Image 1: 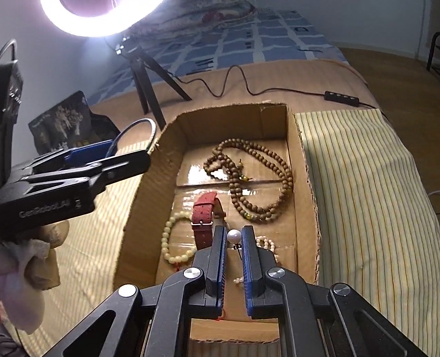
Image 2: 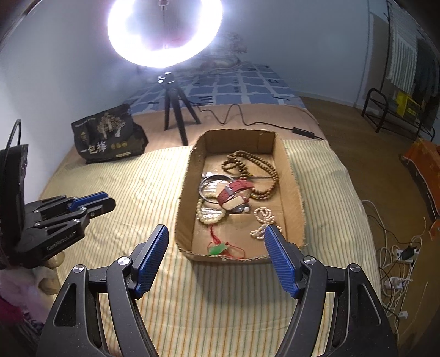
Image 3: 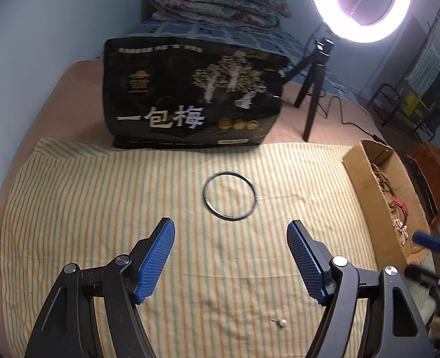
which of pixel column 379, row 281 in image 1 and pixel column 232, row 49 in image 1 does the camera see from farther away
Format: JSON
{"value": "pixel column 232, row 49 in image 1"}
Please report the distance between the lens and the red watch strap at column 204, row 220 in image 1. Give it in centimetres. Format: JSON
{"value_cm": 18.8}
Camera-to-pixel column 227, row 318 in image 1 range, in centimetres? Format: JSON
{"value_cm": 17.4}
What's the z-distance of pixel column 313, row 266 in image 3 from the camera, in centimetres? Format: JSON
{"value_cm": 7.3}
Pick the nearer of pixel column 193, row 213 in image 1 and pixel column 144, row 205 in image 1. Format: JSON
{"value": "pixel column 193, row 213 in image 1"}
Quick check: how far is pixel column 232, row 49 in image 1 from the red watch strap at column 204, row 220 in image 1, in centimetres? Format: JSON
{"value_cm": 67.4}
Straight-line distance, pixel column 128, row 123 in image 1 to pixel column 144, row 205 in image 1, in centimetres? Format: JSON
{"value_cm": 31.2}
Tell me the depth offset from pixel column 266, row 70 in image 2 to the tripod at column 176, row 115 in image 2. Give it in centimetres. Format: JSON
{"value_cm": -66.3}
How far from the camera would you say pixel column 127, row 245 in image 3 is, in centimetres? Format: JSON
{"value_cm": 18.5}
